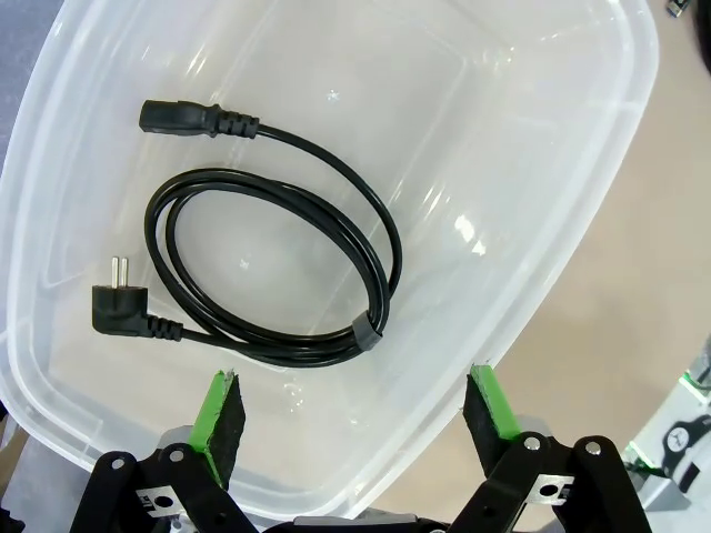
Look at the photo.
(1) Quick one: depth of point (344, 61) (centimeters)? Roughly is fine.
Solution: 21
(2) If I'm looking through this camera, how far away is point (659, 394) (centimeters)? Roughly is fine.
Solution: 35
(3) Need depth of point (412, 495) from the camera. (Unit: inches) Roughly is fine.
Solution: 14
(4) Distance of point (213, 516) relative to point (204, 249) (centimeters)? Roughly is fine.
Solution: 19
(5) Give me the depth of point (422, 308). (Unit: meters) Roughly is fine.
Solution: 0.22
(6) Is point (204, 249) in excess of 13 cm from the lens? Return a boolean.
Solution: true
